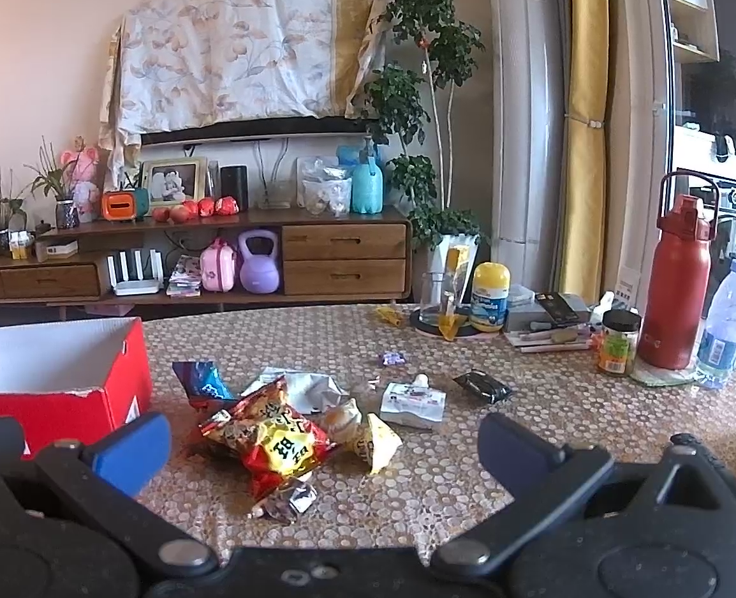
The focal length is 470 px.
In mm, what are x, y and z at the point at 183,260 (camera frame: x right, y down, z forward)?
(-823, -174, 2012)

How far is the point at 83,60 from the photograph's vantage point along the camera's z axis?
5.968ft

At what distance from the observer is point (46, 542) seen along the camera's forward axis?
4.9 centimetres

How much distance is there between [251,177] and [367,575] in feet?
7.359

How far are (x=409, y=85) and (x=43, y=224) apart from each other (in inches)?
75.09

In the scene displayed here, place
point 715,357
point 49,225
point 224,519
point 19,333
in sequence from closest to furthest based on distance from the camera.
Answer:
point 224,519 < point 19,333 < point 715,357 < point 49,225

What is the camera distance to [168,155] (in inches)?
81.32

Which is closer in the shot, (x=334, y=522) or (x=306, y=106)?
(x=334, y=522)

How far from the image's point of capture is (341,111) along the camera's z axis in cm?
195.2

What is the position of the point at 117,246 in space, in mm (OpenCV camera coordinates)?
(-1150, -249, 1966)

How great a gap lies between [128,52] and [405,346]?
1.942m

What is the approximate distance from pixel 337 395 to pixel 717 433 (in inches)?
19.85

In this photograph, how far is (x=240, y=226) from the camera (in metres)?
1.876

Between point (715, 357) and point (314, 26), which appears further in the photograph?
point (314, 26)

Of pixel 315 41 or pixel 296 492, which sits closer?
pixel 296 492

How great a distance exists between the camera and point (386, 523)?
1.262 feet

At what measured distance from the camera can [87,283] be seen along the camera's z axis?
1858 mm

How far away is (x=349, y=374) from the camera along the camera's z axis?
2.140ft

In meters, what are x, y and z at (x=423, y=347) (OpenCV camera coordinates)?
(0.087, 0.075, 0.738)

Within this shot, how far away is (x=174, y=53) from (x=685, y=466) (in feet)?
7.506

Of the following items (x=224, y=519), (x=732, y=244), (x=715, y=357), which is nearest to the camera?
(x=224, y=519)

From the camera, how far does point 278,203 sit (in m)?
2.191

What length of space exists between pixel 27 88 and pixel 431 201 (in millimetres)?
2152
